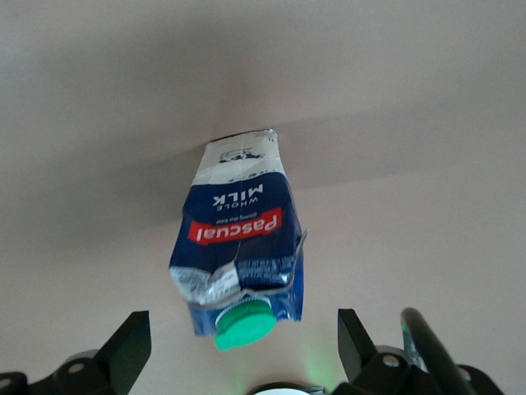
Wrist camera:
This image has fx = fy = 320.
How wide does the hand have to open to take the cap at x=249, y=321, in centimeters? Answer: I'd put it at 3.4 cm.
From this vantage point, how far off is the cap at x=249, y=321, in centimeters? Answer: 16.5 cm or so.
